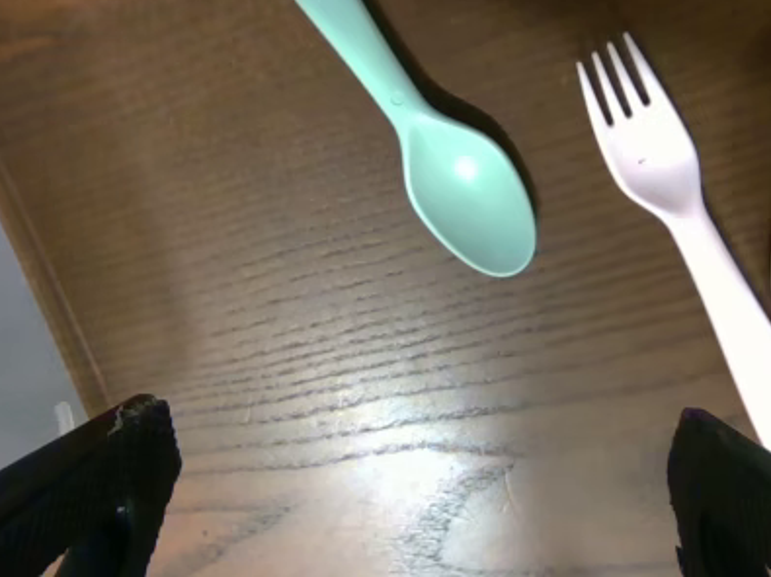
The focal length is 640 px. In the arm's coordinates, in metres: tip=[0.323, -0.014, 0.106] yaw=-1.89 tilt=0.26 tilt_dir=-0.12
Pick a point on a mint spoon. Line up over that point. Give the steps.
Mint spoon: at (465, 186)
Where the gripper would land: (434, 267)
Gap right in the image ≈ 0.010 m
Gap up in the image ≈ 0.028 m
Image right, in the arm's axes = (cos(yaw), sin(yaw)) = (cos(-1.89), sin(-1.89)) = (-0.314, -0.949)
Image up, in the arm's axes = (-sin(yaw), cos(yaw)) = (0.949, -0.314)
Move = gap right × image right + gap up × image up = 0.010 × (-0.314, -0.949) + 0.028 × (0.949, -0.314) = (0.023, -0.018) m
Goal = tip + move = (0.323, -0.014) + (0.023, -0.018) = (0.346, -0.032) m
Length of the move = √(0.023² + (-0.018)²) = 0.029 m
Lined up already (within 0.02 m)? 0.029 ≥ 0.02, so no
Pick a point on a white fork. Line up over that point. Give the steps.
White fork: at (643, 137)
Where the gripper would land: (434, 267)
Gap right in the image ≈ 0.063 m
Gap up in the image ≈ 0.044 m
Image right, in the arm's axes = (cos(yaw), sin(yaw)) = (cos(-1.89), sin(-1.89)) = (-0.314, -0.949)
Image up, in the arm's axes = (-sin(yaw), cos(yaw)) = (0.949, -0.314)
Move = gap right × image right + gap up × image up = 0.063 × (-0.314, -0.949) + 0.044 × (0.949, -0.314) = (0.022, -0.074) m
Goal = tip + move = (0.323, -0.014) + (0.022, -0.074) = (0.345, -0.088) m
Length of the move = √(0.022² + (-0.074)²) = 0.077 m
Lined up already (within 0.02 m)? 0.077 ≥ 0.02, so no
